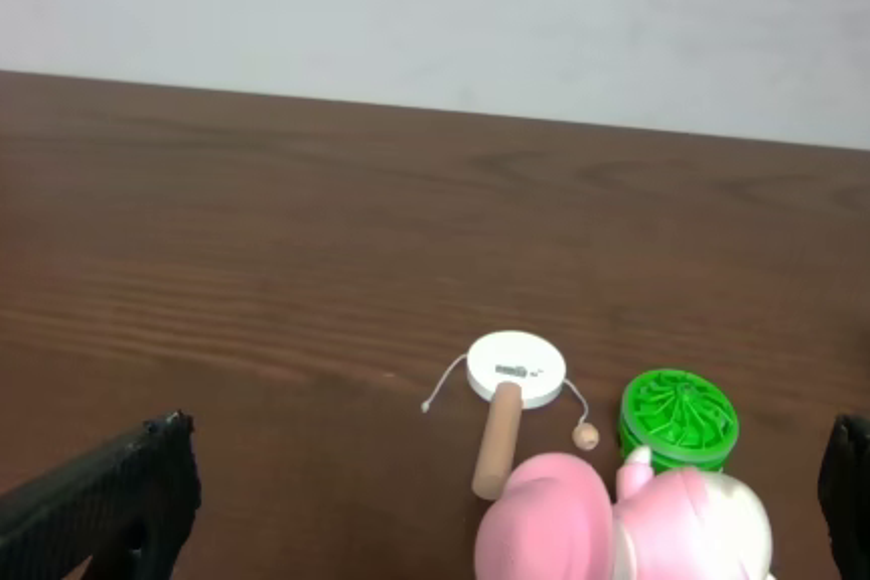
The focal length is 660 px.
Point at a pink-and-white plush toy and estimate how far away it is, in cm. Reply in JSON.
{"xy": [685, 530], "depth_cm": 22.3}
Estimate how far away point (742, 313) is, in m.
0.39
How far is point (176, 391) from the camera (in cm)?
31.2
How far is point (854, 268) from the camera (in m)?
0.44
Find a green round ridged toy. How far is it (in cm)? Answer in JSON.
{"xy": [677, 411], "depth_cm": 29.0}
